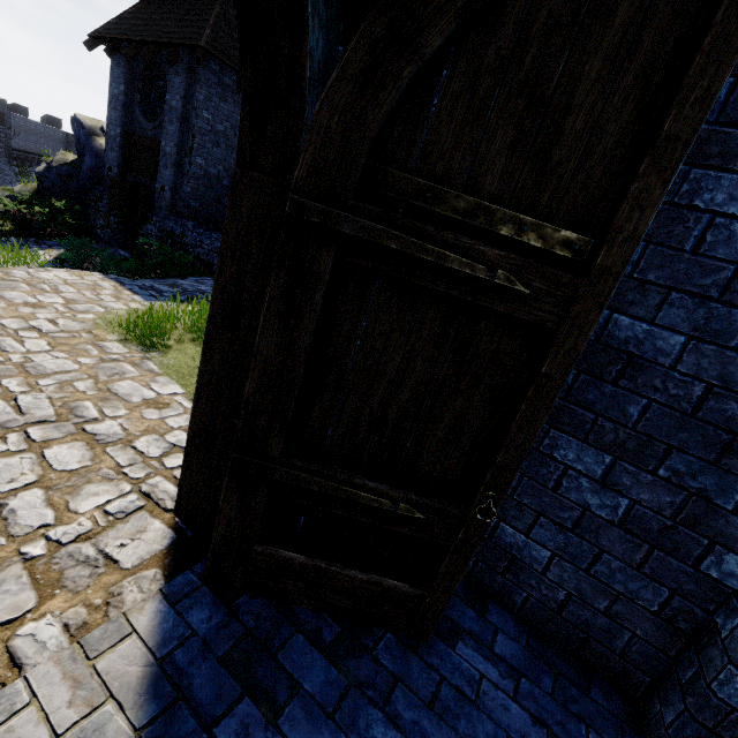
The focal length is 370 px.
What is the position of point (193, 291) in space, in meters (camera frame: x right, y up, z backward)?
(-3.67, 1.62, -7.70)

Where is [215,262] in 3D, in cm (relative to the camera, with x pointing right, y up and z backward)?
(-521, 361, -1249)

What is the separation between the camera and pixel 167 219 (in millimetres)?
13891

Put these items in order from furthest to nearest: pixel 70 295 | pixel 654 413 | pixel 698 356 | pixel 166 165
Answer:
pixel 166 165, pixel 70 295, pixel 654 413, pixel 698 356

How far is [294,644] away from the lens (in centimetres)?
196

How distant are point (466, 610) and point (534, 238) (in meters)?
2.37

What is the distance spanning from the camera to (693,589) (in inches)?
79.6

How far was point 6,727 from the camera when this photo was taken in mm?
1378

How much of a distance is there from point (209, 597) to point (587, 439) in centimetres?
234

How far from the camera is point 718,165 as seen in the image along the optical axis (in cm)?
176

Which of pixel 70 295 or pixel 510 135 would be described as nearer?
pixel 510 135

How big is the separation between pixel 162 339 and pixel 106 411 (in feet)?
5.71

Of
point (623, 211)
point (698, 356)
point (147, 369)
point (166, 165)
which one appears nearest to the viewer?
point (623, 211)

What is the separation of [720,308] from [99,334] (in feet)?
19.1

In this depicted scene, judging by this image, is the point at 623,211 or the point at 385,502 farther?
the point at 385,502

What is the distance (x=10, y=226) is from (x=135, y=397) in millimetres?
17055

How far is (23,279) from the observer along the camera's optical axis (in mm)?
5426

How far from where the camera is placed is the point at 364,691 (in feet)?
6.08

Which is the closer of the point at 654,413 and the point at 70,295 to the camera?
the point at 654,413

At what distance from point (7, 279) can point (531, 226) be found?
6.94 meters

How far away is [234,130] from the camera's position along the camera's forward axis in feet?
46.1

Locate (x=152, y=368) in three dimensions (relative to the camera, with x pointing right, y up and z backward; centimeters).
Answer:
(-247, 1, -421)

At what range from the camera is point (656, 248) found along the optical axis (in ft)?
6.28
